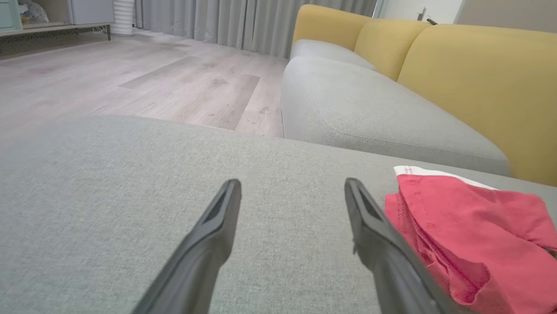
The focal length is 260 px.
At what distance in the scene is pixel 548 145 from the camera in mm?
610

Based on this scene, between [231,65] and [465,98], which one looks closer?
[465,98]

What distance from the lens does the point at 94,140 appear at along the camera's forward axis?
1.046 ft

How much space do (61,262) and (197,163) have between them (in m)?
0.151

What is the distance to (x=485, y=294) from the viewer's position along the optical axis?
6.31 inches

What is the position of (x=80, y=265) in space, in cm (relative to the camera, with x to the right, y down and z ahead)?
(-12.9, 7.1, 16.9)

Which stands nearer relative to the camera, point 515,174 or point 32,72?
point 515,174

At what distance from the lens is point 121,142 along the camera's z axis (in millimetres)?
321

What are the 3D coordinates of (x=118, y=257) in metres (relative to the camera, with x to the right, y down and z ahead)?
(-0.109, 0.069, 0.178)

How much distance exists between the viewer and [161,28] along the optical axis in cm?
339.4

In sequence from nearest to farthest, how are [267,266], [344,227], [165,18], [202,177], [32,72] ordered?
[267,266], [344,227], [202,177], [32,72], [165,18]

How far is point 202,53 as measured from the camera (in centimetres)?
276.0

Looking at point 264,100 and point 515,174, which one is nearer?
point 515,174

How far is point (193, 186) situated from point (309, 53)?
1.728 m

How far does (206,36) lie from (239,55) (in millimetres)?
724

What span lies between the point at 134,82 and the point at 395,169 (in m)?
1.728

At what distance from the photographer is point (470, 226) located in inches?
8.00

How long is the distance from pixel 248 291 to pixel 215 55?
9.455 ft

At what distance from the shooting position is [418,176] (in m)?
0.254

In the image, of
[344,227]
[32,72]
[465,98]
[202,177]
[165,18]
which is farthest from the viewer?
[165,18]

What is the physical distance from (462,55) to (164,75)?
1747 millimetres

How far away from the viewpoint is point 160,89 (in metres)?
1.579

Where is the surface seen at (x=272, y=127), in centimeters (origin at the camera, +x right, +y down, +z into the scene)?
(-3.0, -15.2, 138.1)
